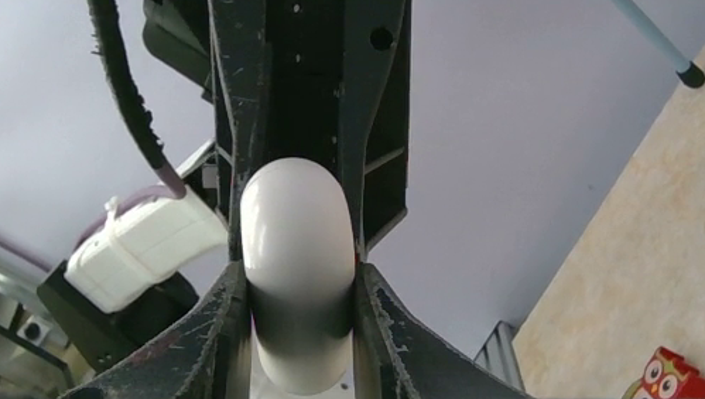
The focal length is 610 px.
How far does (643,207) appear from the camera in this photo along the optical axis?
2.014ft

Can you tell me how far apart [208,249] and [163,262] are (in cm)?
4.5

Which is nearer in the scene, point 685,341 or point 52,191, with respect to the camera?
point 685,341

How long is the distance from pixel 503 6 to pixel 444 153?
184mm

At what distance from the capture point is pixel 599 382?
0.541 meters

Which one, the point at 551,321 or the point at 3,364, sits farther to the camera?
the point at 3,364

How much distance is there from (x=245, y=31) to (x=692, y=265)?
44.3cm

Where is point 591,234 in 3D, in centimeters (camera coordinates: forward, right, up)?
(70.1, 26.8, -3.9)

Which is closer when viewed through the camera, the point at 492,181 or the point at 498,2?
the point at 498,2

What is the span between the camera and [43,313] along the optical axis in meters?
0.869

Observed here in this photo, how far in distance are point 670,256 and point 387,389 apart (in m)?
0.521

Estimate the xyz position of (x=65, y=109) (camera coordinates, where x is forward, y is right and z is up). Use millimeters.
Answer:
(808, -390, 122)

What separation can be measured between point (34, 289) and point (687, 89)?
87.6 cm

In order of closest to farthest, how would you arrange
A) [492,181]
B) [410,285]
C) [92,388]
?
[92,388], [492,181], [410,285]

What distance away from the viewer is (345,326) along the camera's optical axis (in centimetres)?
13.3

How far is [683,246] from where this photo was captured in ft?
1.703

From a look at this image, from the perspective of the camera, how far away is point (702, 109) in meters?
0.595

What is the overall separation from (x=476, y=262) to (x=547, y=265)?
0.291ft

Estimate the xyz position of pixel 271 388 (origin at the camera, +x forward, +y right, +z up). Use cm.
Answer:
(50.1, -6.7, -15.4)

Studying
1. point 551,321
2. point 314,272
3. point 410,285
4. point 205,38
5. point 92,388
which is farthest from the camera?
point 410,285

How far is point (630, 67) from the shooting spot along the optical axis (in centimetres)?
71.2

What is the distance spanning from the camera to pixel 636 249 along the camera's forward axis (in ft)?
1.931

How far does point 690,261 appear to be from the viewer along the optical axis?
501 millimetres
